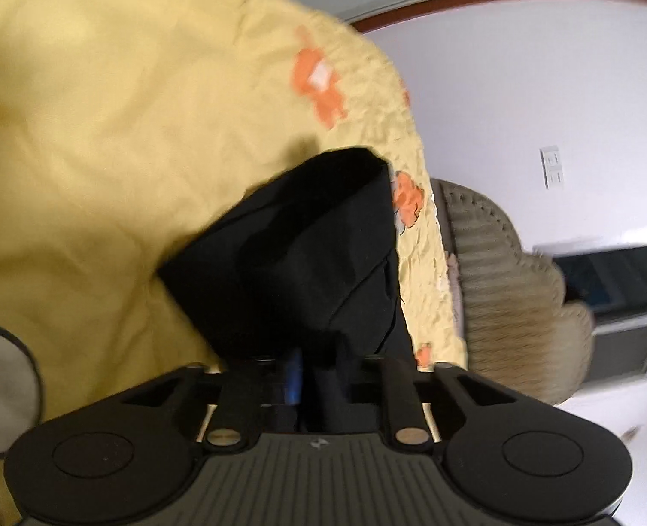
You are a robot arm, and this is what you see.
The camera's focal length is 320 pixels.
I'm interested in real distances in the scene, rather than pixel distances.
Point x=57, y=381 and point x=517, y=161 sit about 1439 mm from each other.
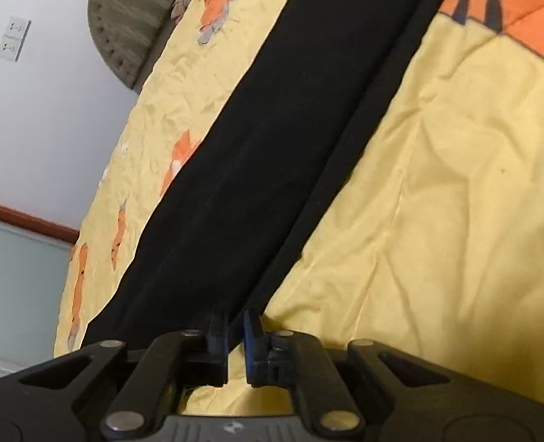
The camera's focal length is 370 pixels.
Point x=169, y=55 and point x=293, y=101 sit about 480 mm from each other.
